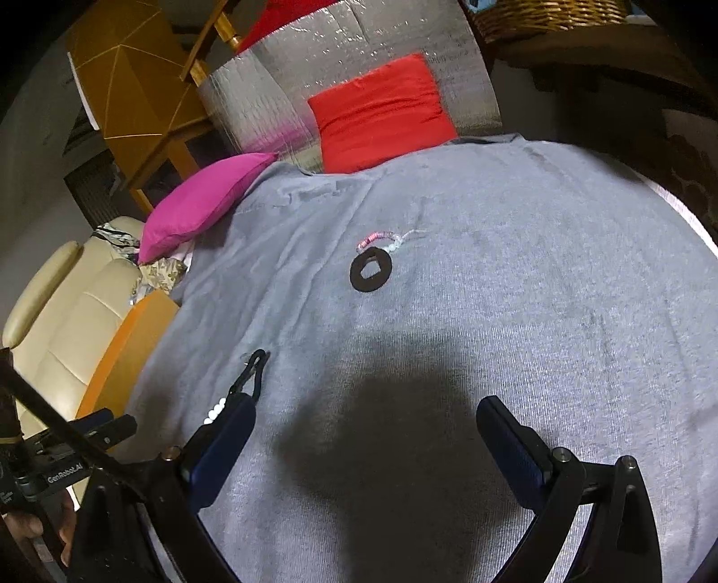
does the camera sit more than 10 inches from point <409, 340>
(yes/no) Answer: no
I want to know how far point <513, 406> is from the camera. Answer: 5.4 inches
Depth-wise, how much farther is point <202, 259> than point <233, 446>? Answer: 20.5 inches
Estimate the distance between the camera and point <374, 261>. Answer: 10.5 inches
distance from camera to point <588, 282>? Answer: 6.4 inches
depth from camera for point <211, 266> Answer: 21.7 inches
Report the point-to-point distance between point <202, 259> and point <513, 406>. Answer: 27.9 inches
What's the spatial distance between point <588, 282> and point <409, 340>? Answer: 6.1 inches
